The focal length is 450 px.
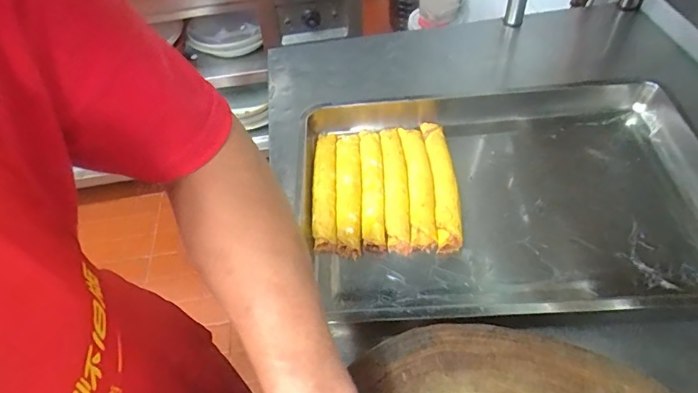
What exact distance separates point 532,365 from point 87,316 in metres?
0.369

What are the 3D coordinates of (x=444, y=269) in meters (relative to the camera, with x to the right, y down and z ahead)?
(0.129, 0.099, 0.612)

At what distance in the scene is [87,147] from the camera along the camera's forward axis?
287 mm

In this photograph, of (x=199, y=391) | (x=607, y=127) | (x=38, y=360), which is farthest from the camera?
(x=607, y=127)

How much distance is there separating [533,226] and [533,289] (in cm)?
15.0

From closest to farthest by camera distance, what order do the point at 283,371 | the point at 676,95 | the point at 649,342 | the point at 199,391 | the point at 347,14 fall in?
the point at 283,371, the point at 199,391, the point at 649,342, the point at 676,95, the point at 347,14

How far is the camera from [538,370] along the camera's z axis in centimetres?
41.6

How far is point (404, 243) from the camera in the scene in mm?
623

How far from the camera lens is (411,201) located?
647mm

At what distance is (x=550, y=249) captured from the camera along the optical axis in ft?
2.207

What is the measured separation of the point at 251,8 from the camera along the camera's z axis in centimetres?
128.0

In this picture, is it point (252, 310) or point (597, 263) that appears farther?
point (597, 263)

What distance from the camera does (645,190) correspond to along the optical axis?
73.2 cm

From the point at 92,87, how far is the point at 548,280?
1.789 ft

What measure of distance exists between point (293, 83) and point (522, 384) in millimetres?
720

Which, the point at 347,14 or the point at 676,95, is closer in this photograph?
the point at 676,95

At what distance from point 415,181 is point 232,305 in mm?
397

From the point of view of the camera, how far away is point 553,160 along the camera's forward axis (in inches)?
31.13

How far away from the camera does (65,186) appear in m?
0.295

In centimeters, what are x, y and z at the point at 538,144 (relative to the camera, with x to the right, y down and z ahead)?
(33.2, -9.2, 79.3)

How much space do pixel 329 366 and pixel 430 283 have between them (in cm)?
29.5

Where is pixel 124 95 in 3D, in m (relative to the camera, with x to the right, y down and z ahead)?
(-0.142, -0.064, 0.286)

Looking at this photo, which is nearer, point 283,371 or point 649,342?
point 283,371
